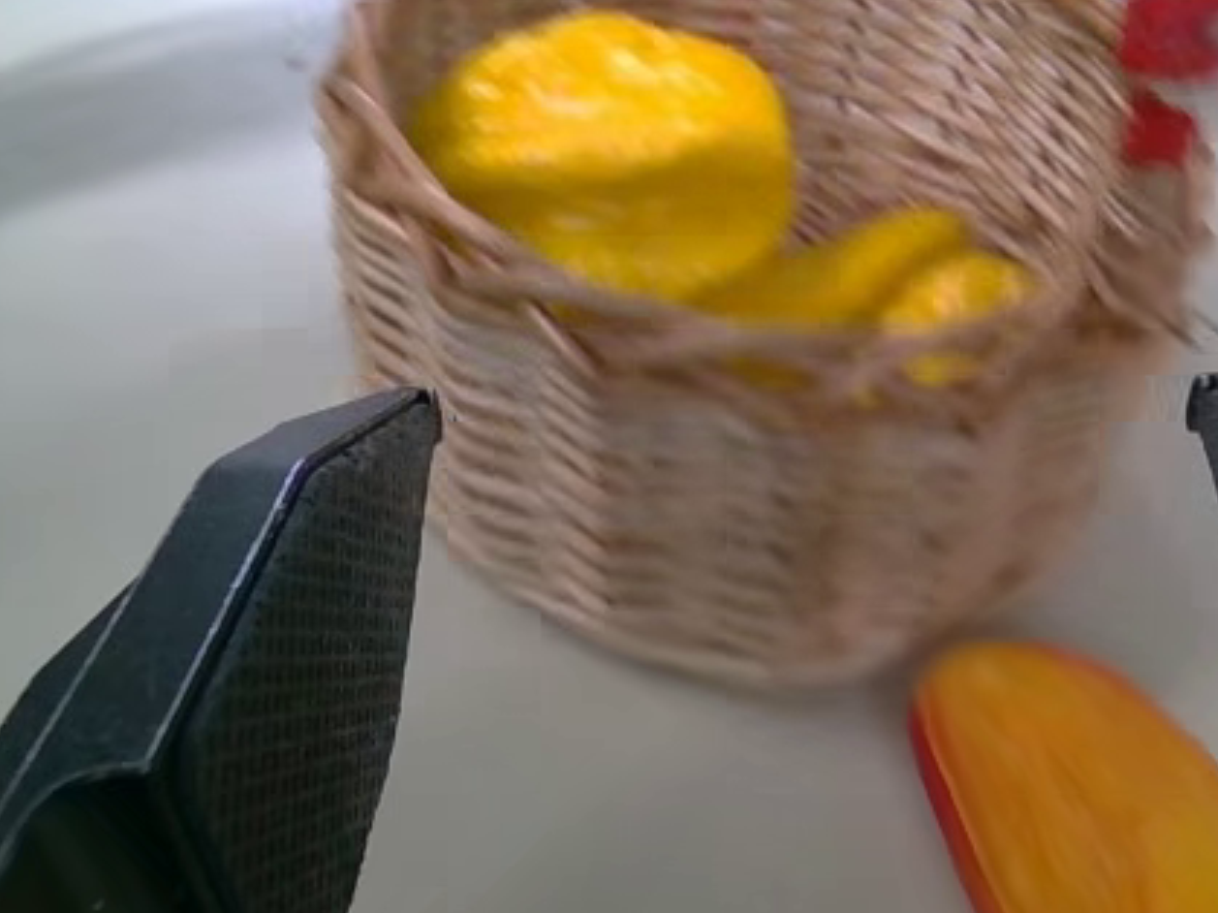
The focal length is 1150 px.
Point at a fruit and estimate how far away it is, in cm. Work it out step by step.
Pixel: (620, 141)
Edge pixels: (429, 97), (792, 202)
Size in the image = √((792 - 429)² + (202 - 97)²) = 378 px
True size ≈ 8.6 cm
Distance = focal length × true size / size in the image = 1150 × 8.6 / 378 = 26.2 cm
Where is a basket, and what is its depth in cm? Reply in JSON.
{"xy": [716, 521], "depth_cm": 20.0}
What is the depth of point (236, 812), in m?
0.061
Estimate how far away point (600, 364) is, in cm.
18.2
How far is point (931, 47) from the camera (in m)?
0.312
